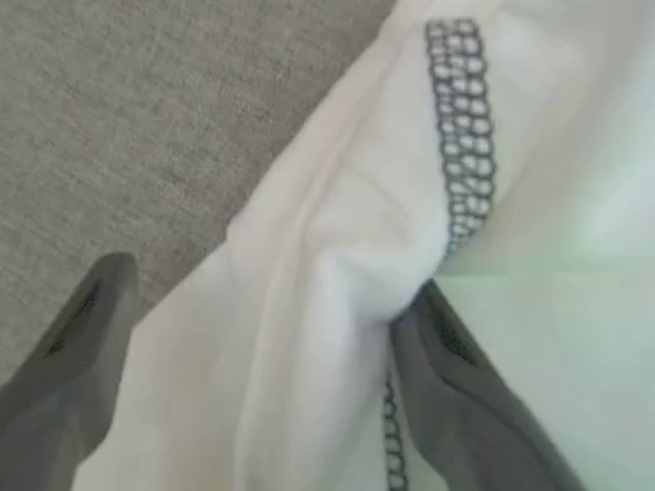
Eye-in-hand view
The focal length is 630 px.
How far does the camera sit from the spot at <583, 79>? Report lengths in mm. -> 110 mm
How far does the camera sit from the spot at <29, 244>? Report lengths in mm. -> 119 mm
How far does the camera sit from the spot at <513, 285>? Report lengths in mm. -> 110 mm
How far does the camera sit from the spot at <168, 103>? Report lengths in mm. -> 116 mm
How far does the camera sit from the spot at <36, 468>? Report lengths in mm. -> 69 mm
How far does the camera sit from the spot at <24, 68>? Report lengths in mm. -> 118 mm
